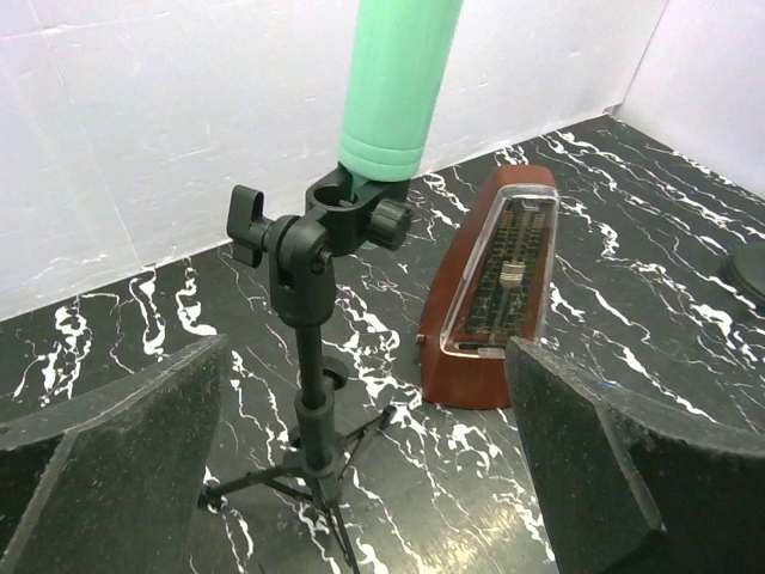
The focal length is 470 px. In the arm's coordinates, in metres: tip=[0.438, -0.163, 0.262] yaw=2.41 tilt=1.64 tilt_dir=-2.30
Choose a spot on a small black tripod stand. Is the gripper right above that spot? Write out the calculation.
Small black tripod stand: pixel (341, 218)
Where the gripper would land: (354, 558)
Error right in the picture ≈ -0.010 m
Error up in the picture ≈ 0.035 m
Picture right, in the arm's axes = (cos(yaw), sin(yaw)) = (cos(2.41), sin(2.41)) = (-0.744, 0.668)
Picture up, in the arm's axes = (-sin(yaw), cos(yaw)) = (-0.668, -0.744)
Move = error right * picture right + error up * picture up = -0.010 * (-0.744, 0.668) + 0.035 * (-0.668, -0.744) = (-0.016, -0.033) m
Target = tip + move = (0.438, -0.163) + (-0.016, -0.033) = (0.422, -0.196) m
Distance to move = sqrt((-0.016)^2 + (-0.033)^2) = 0.037 m
Lined up (within 0.02 m)? 0.037 >= 0.02, so no
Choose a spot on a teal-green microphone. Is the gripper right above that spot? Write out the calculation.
Teal-green microphone: pixel (402, 42)
Where the gripper would land: (354, 558)
Error right in the picture ≈ 0.008 m
Error up in the picture ≈ 0.068 m
Picture right, in the arm's axes = (cos(yaw), sin(yaw)) = (cos(2.41), sin(2.41)) = (-0.744, 0.668)
Picture up, in the arm's axes = (-sin(yaw), cos(yaw)) = (-0.668, -0.744)
Move = error right * picture right + error up * picture up = 0.008 * (-0.744, 0.668) + 0.068 * (-0.668, -0.744) = (-0.051, -0.045) m
Target = tip + move = (0.438, -0.163) + (-0.051, -0.045) = (0.387, -0.208) m
Distance to move = sqrt((-0.051)^2 + (-0.045)^2) = 0.068 m
Lined up (within 0.02 m)? 0.068 >= 0.02, so no
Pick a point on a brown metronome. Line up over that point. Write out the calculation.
Brown metronome: pixel (487, 299)
Where the gripper would land: (354, 558)
Error right in the picture ≈ 0.090 m
Error up in the picture ≈ 0.141 m
Picture right, in the arm's axes = (cos(yaw), sin(yaw)) = (cos(2.41), sin(2.41)) = (-0.744, 0.668)
Picture up, in the arm's axes = (-sin(yaw), cos(yaw)) = (-0.668, -0.744)
Move = error right * picture right + error up * picture up = 0.090 * (-0.744, 0.668) + 0.141 * (-0.668, -0.744) = (-0.161, -0.045) m
Target = tip + move = (0.438, -0.163) + (-0.161, -0.045) = (0.277, -0.208) m
Distance to move = sqrt((-0.161)^2 + (-0.045)^2) = 0.167 m
Lined up already (within 0.02 m)? 0.167 >= 0.02, so no
